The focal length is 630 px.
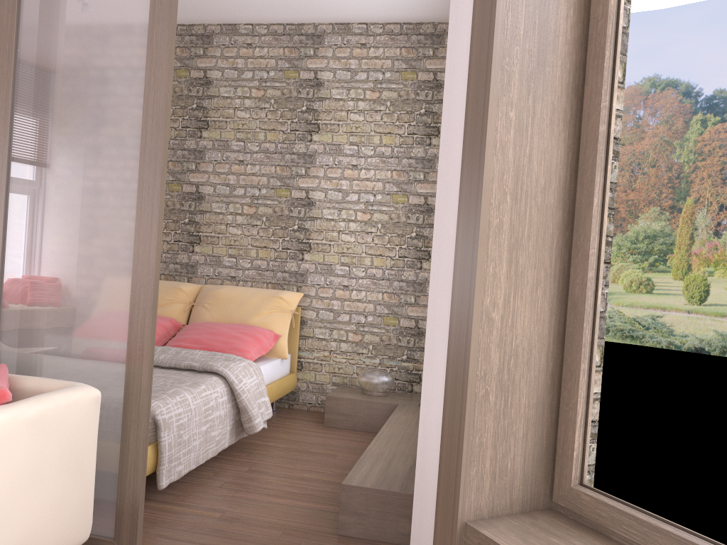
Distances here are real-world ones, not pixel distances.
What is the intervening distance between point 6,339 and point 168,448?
93cm

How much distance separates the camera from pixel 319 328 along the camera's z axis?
526 centimetres

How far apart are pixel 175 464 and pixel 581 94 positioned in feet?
8.29

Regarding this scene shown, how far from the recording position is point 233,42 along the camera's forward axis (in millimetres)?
5418

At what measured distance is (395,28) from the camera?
513 centimetres

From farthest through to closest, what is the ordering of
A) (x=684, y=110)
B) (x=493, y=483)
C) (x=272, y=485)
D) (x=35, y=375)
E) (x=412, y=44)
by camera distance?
1. (x=412, y=44)
2. (x=272, y=485)
3. (x=35, y=375)
4. (x=493, y=483)
5. (x=684, y=110)

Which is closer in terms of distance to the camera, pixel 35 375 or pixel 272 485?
pixel 35 375

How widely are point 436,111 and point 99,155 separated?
124 inches

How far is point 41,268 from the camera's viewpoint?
257 cm

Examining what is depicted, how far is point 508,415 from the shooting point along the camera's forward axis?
2.04 m

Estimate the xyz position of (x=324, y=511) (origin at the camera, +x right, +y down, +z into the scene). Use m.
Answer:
(-0.20, 1.21, 3.18)

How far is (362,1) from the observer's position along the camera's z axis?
477cm

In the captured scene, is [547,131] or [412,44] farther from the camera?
[412,44]

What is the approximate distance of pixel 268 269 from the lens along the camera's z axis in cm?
535

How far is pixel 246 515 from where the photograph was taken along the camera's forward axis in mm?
3063

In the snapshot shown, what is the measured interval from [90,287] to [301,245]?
9.33ft

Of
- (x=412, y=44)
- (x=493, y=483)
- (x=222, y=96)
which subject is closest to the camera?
(x=493, y=483)

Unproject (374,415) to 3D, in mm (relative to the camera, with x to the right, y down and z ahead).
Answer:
(82, 1072, 4719)

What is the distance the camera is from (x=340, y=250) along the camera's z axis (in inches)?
206

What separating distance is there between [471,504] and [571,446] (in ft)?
1.27

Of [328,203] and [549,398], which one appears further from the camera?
[328,203]

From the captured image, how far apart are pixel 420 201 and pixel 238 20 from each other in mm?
2194

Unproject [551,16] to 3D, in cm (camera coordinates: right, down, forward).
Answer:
(61, -83, 204)
